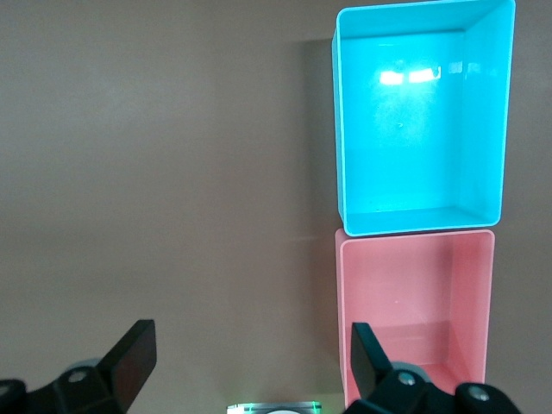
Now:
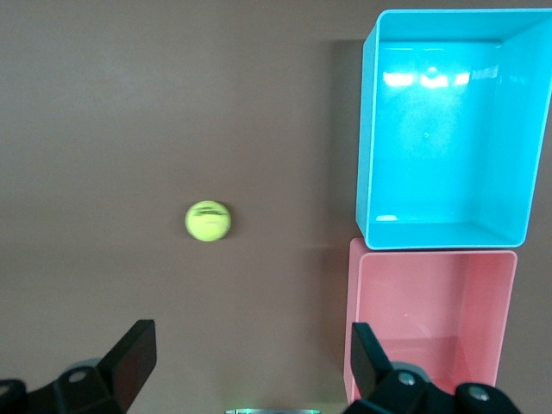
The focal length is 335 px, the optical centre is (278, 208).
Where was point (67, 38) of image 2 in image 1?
[56, 58]
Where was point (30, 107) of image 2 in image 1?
[26, 124]
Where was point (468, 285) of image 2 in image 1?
[455, 269]
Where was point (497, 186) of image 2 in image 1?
[472, 169]
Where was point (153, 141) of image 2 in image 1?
[140, 148]
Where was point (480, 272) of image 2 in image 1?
[464, 254]
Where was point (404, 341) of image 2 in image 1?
[396, 327]
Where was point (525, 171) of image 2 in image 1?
[494, 151]
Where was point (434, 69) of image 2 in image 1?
[401, 61]
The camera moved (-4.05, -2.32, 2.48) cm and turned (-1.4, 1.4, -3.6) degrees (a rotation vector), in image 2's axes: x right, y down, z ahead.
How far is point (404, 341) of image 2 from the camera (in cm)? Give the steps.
Match in image 1: (396, 327)
Lens distortion: small
Without the rotation = (396, 327) rotated by (1.4, -1.4, 3.6) degrees = (379, 324)
Shift in x = 379 − 404 = -25 px
Pixels from centre = 379 − 278 = 101 px
Depth = (focal length × move right − pixels from centre × move ahead) ÷ shift = (335 × (-4.05) − 101 × 2.48) ÷ (-25) = (-1356.75 − 250.48) ÷ (-25) = -1607.23 ÷ (-25) = 64.3 cm
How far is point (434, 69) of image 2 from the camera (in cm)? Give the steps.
Match in image 1: (401, 61)
Lens distortion: small
Without the rotation = (401, 61) rotated by (1.4, -1.4, 3.6) degrees = (402, 60)
Shift in x = 402 − 434 = -32 px
Pixels from centre = 402 − 278 = 124 px
Depth = (focal length × move right − pixels from centre × move ahead) ÷ shift = (335 × (-4.05) − 124 × 2.48) ÷ (-32) = (-1356.75 − 307.52) ÷ (-32) = -1664.27 ÷ (-32) = 52.0 cm
